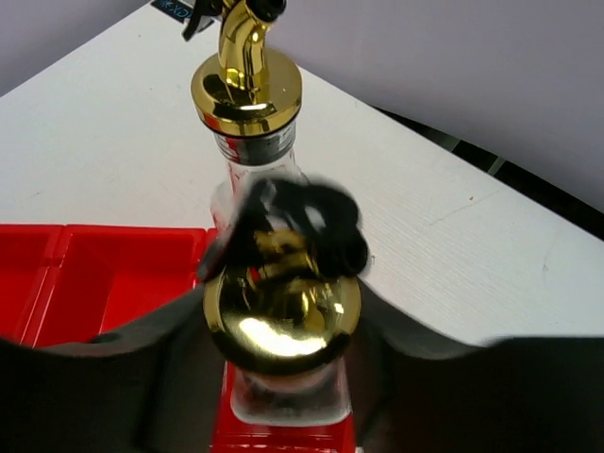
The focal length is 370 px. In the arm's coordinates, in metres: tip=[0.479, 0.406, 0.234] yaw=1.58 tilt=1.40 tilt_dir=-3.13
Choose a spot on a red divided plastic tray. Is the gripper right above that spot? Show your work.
Red divided plastic tray: pixel (76, 282)
Where the gripper would land: (286, 273)
Offset right in the image ≈ -0.183 m
Offset up in the image ≈ 0.053 m (measured in the arm's xy plane; from this camera angle, the point appears below the landing spot)
Image right, in the arm's axes = (cos(yaw), sin(yaw)) = (cos(1.58), sin(1.58)) = (-0.009, 1.000)
Image up, in the arm's axes = (-sin(yaw), cos(yaw)) = (-1.000, -0.009)
Move = offset right · image right + offset up · image up = -0.183 · (-0.009, 1.000) + 0.053 · (-1.000, -0.009) = (-0.051, -0.183) m
Goal = tip + move = (0.479, 0.406) + (-0.051, -0.183) = (0.428, 0.223) m
Distance to move = √((-0.051)² + (-0.183)²) = 0.190 m
Lined up (within 0.02 m)? 0.190 ≥ 0.02, so no
